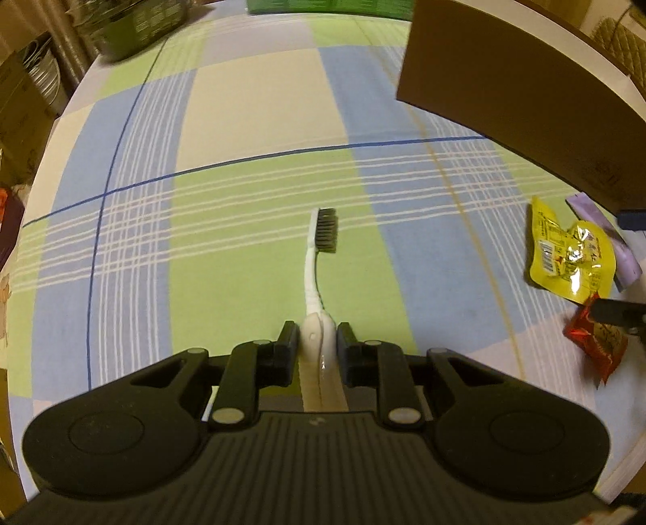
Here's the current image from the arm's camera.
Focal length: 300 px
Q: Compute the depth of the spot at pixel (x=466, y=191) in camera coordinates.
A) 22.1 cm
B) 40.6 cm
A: A
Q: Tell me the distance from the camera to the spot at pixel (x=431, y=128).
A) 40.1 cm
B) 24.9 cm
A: B
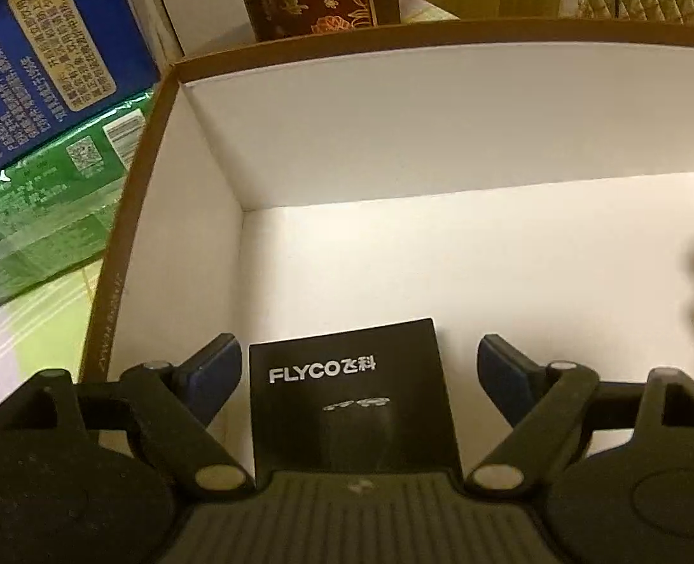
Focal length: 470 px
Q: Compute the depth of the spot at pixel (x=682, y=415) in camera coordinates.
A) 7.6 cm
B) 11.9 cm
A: A
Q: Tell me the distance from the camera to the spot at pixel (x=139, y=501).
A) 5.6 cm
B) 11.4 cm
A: A
